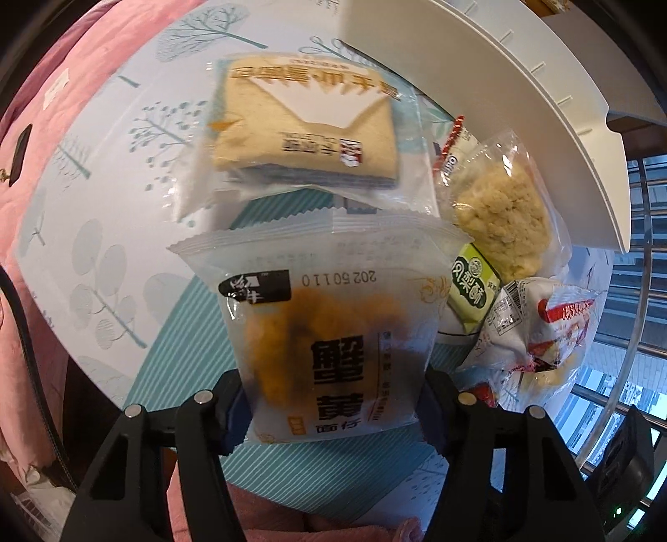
From the camera's viewpoint, the farther of the surface at [335, 337] and the surface at [472, 334] is the surface at [472, 334].
A straight line from the surface at [472, 334] to the surface at [335, 337] would be 0.13 meters long.
The camera is separated from the surface at [227, 436] by 0.06 meters.
In terms of distance to the camera, between the surface at [319, 496] and the surface at [335, 329] the larger belongs to the surface at [319, 496].
Seen from the camera, the surface at [488, 269] lies at a depth of 0.15 meters.
The real-world distance between the surface at [488, 269] and the surface at [335, 329] is approximately 0.13 meters.
The Euclidean distance from the surface at [227, 436] to the surface at [319, 496] measures 0.16 meters.
